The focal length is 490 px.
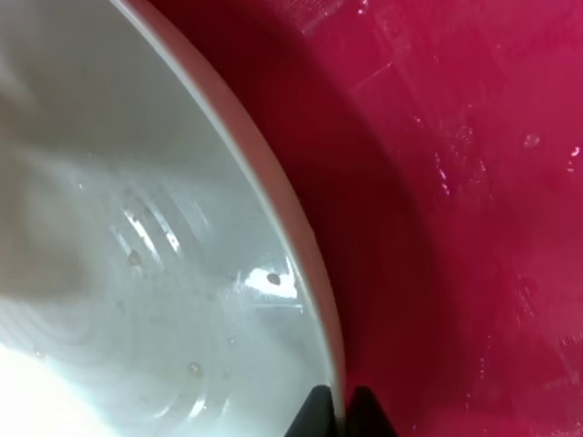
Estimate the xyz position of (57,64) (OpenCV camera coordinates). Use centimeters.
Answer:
(-4.7, -3.2, 10.5)

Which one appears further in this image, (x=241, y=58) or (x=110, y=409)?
(x=110, y=409)

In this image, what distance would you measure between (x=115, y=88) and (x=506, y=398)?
0.316ft

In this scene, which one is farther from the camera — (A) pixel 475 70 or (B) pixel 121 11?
(B) pixel 121 11

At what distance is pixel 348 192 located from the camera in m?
0.088

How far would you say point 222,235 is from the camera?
0.331ft

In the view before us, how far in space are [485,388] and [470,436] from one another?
0.043 feet

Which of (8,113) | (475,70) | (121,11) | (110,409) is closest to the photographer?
(475,70)

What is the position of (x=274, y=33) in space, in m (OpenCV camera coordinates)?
(-0.003, -0.031, 0.084)

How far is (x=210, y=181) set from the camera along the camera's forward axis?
0.097 meters

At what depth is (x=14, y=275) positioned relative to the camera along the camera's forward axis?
14.1 centimetres

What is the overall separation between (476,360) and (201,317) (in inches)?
2.37

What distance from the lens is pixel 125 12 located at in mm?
91

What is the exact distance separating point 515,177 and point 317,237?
3.8cm

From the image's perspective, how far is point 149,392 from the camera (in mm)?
132

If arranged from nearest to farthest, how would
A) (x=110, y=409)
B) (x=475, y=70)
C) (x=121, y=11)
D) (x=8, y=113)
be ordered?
(x=475, y=70) < (x=121, y=11) < (x=8, y=113) < (x=110, y=409)

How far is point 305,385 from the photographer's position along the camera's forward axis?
0.104 meters

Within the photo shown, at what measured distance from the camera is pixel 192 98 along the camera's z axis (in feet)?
0.301

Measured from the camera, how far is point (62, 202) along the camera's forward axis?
122 millimetres

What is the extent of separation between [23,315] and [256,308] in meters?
0.081

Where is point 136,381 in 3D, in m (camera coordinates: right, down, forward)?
(-0.041, 0.043, 0.133)

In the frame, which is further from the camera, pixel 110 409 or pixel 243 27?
pixel 110 409
